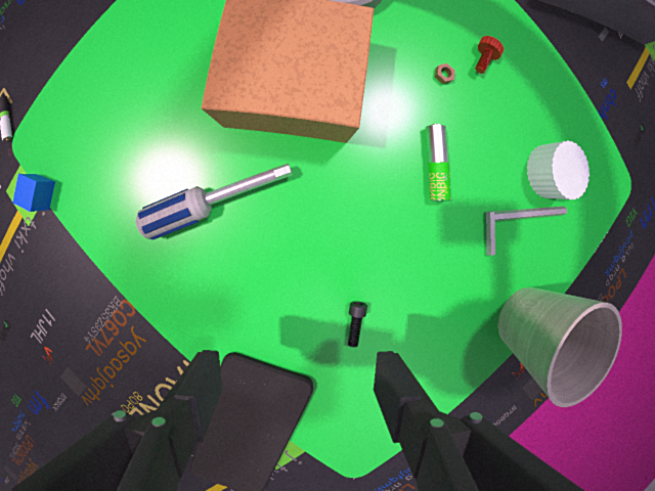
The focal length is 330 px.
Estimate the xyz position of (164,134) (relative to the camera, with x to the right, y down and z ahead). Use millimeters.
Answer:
(-111, -77, 201)

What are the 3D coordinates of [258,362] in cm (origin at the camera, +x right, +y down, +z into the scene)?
(-4.9, 8.4, 22.4)

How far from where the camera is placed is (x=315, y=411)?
24.0cm

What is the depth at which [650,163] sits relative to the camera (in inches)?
9.26

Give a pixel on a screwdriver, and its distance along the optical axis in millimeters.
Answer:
(197, 204), 189 millimeters

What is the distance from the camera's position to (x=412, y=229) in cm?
22.4

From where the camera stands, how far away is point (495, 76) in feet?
0.69

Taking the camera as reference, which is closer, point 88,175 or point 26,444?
point 88,175

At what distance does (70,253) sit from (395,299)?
0.833ft

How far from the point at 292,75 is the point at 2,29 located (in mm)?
333

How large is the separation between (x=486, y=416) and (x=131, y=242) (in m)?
0.33

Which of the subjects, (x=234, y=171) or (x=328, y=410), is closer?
(x=234, y=171)

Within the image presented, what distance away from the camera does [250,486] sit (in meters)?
0.24

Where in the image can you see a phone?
[251, 422]

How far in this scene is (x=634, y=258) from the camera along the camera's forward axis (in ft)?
0.81

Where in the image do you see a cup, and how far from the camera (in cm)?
(544, 332), 17.5 cm

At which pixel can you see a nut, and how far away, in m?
(447, 71), 0.206 m

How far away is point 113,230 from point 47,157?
0.09 meters

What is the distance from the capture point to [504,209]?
0.23 m

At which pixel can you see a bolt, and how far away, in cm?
[355,321], 22.1 cm

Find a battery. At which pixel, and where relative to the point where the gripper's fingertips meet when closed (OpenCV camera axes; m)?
(438, 162), offset (0.086, -0.116, 0.051)

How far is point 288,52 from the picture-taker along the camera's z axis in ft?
0.50
